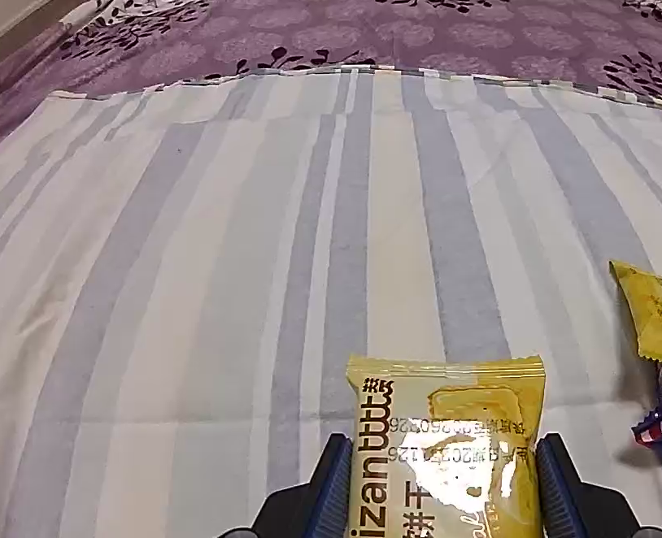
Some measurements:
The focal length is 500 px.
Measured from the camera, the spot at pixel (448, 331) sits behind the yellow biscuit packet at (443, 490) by 0.105 meters.
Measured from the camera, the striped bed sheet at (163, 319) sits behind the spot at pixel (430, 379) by 0.107 meters.
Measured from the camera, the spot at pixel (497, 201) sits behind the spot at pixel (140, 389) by 0.069 meters.
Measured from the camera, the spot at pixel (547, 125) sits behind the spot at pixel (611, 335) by 0.146 meters.
